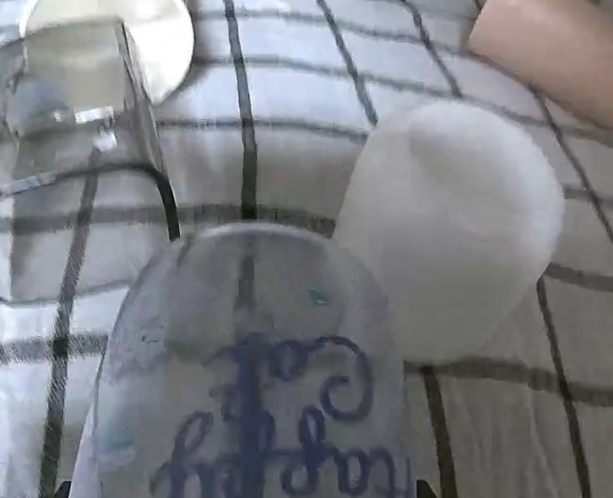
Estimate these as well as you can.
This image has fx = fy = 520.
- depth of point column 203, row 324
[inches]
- 4.0 in.
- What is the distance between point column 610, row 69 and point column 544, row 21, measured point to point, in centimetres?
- 4.4 cm.
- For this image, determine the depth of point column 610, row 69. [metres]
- 0.237 m.
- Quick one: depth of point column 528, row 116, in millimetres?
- 261 mm.
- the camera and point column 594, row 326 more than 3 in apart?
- Yes.
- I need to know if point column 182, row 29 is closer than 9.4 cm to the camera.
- No.
